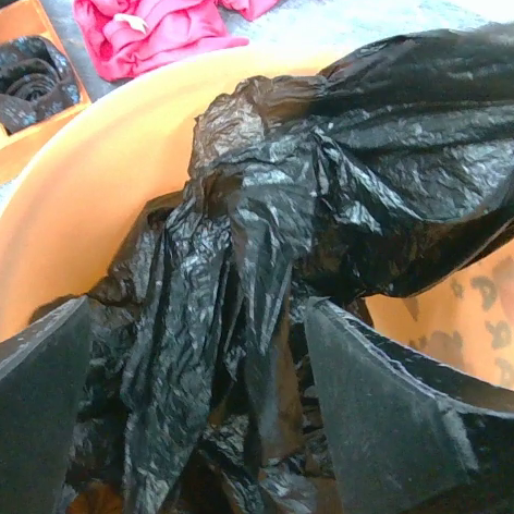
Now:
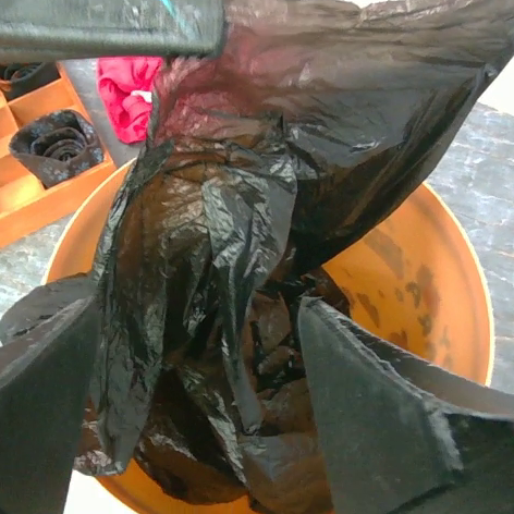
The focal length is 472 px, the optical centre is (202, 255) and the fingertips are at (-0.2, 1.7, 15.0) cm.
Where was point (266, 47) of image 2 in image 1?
out of view
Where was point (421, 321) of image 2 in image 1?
[492, 329]
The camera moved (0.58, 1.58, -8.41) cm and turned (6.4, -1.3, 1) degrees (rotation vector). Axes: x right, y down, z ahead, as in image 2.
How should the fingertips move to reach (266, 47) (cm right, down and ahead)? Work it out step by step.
Same point in image 1: out of view, so can't triangulate
Depth ≈ 15.4 cm
Right of the camera = (x - centre x) × depth / focal length = (266 - 202) × 15.4 / 472 = 2.1 cm
Down from the camera = (y - centre y) × depth / focal length = (47 - 255) × 15.4 / 472 = -6.8 cm
From the fingertips = (right, down, depth) - fingertips = (2.1, -6.8, 15.4) - (-0.2, 1.7, 15.0) = (2.3, -8.5, 0.4) cm
Would closing now pinch that exact spot? no
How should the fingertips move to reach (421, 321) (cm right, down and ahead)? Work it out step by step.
Same point in image 1: (492, 329)
Lens distortion: small
Corrected for the turn = (492, 329) rotated by (-6.4, 1.3, -1) degrees = (516, 380)
Parallax in x = 516 - 421 = 95 px
Pixels from centre = 516 - 202 = 314 px
Depth = (focal length × move right - pixels from centre × move ahead) / parallax = (472 × 0.58 - 314 × (-8.41)) / 95 = (273.76 - (-2640.74)) / 95 = 2914.5 / 95 = 30.7 cm
Right of the camera = (x - centre x) × depth / focal length = (421 - 202) × 30.7 / 472 = 14.2 cm
Down from the camera = (y - centre y) × depth / focal length = (321 - 255) × 30.7 / 472 = 4.3 cm
From the fingertips = (right, down, depth) - fingertips = (14.2, 4.3, 30.7) - (-0.2, 1.7, 15.0) = (14.4, 2.6, 15.7) cm
Would closing now pinch that exact spot? no
